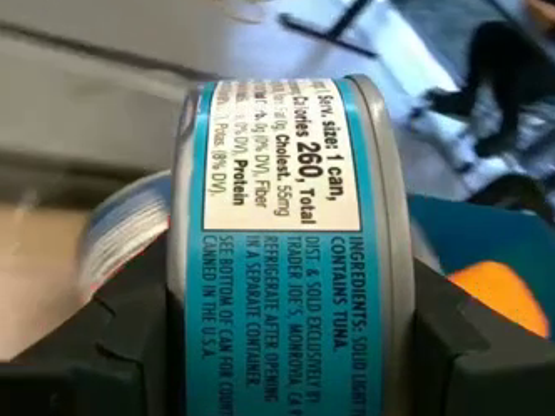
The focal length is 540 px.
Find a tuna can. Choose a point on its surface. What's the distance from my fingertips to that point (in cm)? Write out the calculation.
Where the fingertips would meet: at (252, 255), depth: about 11.0 cm
Tuna can: at (276, 256), depth: about 7.6 cm
Forward = object depth - fingertip depth = 7.6 - 11.0 = -3.4 cm
Right of the fingertips: about 0.0 cm
Down from the fingertips: about -0.6 cm
Total distance = sqrt(forward^2 + right^2 + down^2) = sqrt((-3.4)^2 + 0.0^2 + (-0.6)^2) = 3.5 cm
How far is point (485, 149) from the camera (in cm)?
283.4
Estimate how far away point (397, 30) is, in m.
3.79
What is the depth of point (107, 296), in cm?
7.6
